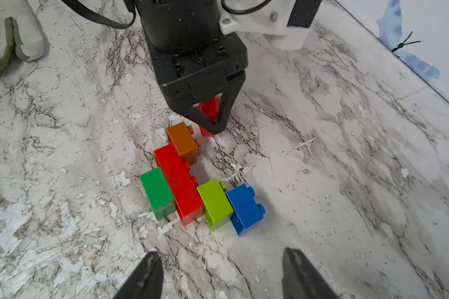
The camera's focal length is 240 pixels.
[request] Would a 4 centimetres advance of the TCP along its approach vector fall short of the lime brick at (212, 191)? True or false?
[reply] True.
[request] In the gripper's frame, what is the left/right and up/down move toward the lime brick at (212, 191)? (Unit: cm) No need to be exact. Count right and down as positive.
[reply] -1, 5
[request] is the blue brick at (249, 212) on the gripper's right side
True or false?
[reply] True.
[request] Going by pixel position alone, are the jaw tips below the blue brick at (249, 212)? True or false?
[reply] True.
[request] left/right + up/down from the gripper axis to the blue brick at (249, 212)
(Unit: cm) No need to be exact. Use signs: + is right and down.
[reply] 3, 6
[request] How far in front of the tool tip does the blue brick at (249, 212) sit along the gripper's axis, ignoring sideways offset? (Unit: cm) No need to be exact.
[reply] 9
